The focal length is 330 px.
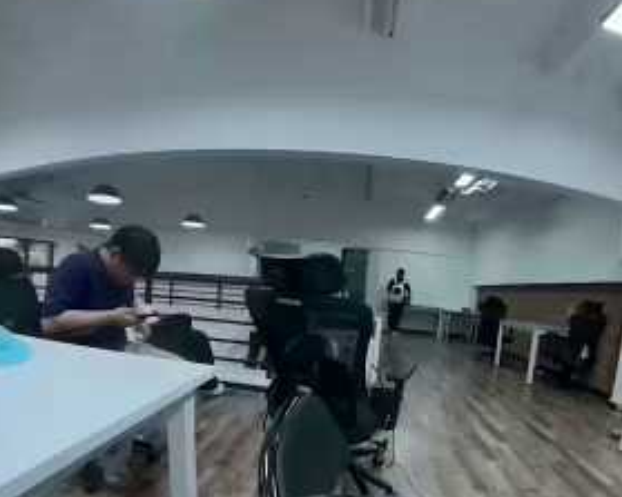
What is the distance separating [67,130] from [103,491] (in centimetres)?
414.7

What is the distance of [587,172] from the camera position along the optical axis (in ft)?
8.987

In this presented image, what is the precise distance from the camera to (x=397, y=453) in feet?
5.817

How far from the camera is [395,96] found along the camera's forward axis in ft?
10.053

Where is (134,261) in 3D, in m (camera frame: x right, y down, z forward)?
(-0.815, 0.038, 1.499)

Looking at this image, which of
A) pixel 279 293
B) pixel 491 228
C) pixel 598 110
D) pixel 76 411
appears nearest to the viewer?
pixel 76 411

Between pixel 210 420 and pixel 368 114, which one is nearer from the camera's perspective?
pixel 210 420

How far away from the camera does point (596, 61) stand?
2728 mm

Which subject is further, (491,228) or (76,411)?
(491,228)

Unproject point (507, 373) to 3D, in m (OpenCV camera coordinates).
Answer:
(2.836, 1.707, 4.131)

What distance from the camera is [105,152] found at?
3.624m

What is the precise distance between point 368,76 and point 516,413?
135.58 inches

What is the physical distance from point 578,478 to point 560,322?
3.141 metres

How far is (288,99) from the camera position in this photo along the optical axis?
3.230 meters

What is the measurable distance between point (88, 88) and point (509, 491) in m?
5.495

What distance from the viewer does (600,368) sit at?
296.0 centimetres

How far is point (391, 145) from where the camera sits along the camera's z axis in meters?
3.057

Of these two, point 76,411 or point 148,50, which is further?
point 148,50

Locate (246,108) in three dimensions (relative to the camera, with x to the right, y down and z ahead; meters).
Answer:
(-0.631, -1.381, 3.303)

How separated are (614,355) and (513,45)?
137.34 inches

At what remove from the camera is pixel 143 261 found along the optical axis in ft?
4.992

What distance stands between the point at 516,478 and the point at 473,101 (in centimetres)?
312.5

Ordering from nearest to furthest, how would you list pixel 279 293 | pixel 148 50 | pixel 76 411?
pixel 76 411 → pixel 279 293 → pixel 148 50
